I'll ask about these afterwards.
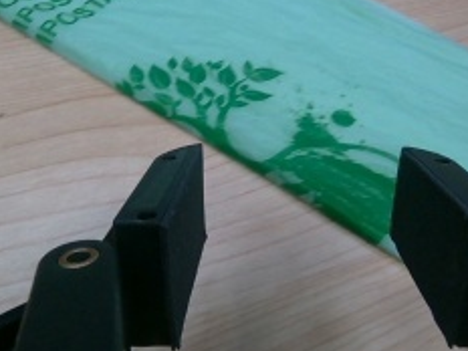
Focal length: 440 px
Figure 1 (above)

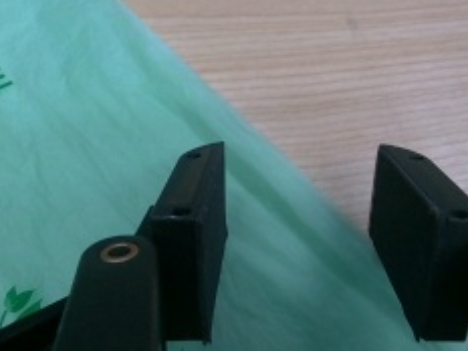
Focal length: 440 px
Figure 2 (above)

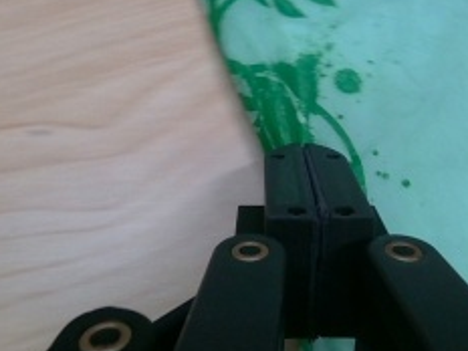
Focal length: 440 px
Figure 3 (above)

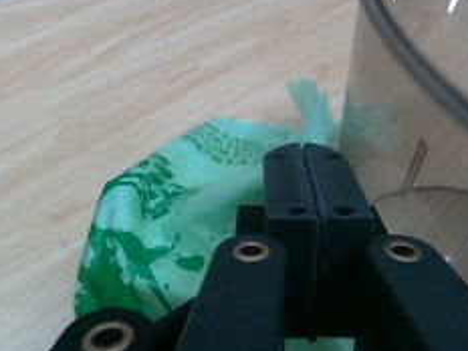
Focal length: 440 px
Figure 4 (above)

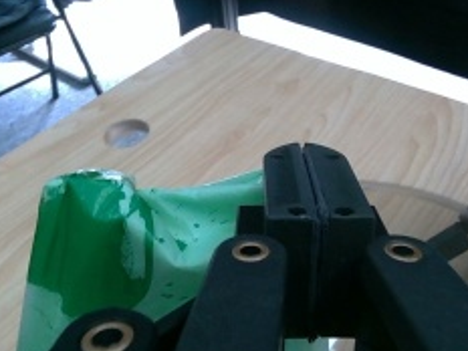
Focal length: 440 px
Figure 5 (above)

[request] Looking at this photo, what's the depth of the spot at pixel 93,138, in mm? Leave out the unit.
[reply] 488
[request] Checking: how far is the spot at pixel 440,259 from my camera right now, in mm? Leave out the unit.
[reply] 69
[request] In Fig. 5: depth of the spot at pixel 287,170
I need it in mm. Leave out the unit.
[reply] 99
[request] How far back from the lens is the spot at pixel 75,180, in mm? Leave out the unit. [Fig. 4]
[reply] 261
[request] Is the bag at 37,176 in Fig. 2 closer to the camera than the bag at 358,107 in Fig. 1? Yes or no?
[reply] Yes
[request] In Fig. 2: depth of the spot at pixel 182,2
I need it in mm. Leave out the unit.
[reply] 145
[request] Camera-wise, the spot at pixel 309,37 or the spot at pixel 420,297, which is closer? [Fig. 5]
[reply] spot at pixel 420,297
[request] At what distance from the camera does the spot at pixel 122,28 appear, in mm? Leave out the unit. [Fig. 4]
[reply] 361
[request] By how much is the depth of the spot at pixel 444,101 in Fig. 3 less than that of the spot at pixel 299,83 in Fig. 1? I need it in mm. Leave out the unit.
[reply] 41
